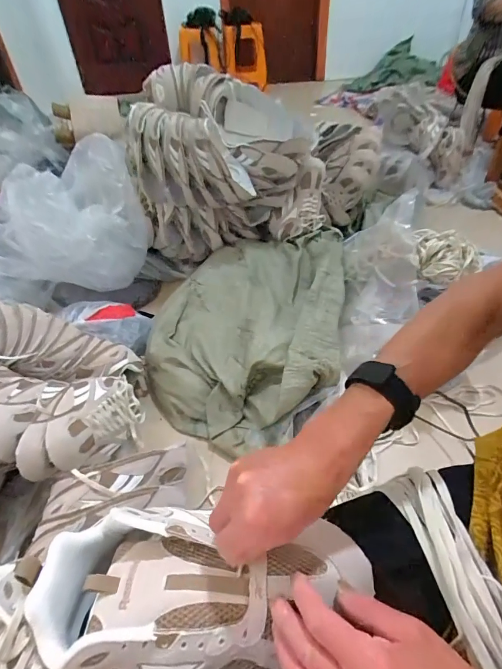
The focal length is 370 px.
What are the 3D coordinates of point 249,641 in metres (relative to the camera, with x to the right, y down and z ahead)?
(-0.001, 0.212, 0.256)

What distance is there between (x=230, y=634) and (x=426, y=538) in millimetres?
166

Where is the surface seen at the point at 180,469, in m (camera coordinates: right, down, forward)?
(-0.129, 0.246, 0.677)

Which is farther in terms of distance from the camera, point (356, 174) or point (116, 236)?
point (356, 174)

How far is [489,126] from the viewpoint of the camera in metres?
1.597

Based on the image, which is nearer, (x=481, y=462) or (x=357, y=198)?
(x=481, y=462)

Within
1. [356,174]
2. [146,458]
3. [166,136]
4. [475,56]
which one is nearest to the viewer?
[146,458]

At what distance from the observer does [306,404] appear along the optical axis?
756mm

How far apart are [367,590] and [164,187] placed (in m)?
1.011

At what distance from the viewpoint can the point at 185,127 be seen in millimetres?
999

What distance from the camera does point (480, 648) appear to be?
244 millimetres

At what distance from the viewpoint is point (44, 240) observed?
35.83 inches

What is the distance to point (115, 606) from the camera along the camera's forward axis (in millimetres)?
263

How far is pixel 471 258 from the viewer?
2.870ft

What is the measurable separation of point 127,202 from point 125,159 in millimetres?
114

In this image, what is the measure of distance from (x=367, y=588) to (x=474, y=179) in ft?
5.907

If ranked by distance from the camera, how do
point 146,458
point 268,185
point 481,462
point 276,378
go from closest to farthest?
point 481,462 → point 146,458 → point 276,378 → point 268,185

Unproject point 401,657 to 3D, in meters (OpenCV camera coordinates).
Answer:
(0.087, 0.187, 0.214)

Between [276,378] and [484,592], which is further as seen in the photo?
[276,378]

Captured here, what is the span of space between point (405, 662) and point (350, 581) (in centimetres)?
6.0

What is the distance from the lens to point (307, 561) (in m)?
0.282

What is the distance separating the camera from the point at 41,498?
2.220ft

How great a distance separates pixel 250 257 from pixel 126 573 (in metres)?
0.834
